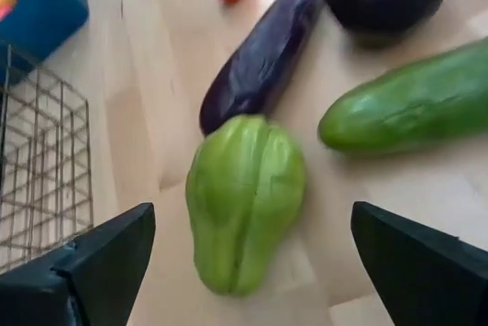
Question: At which pixel can you see a green pepper, and how far away, in millimeters?
Answer: [244, 202], 155 mm

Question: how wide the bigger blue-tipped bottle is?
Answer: I can't spot any bigger blue-tipped bottle.

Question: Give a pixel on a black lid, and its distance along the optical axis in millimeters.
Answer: I'd need a view that shows the black lid, and this one doesn't.

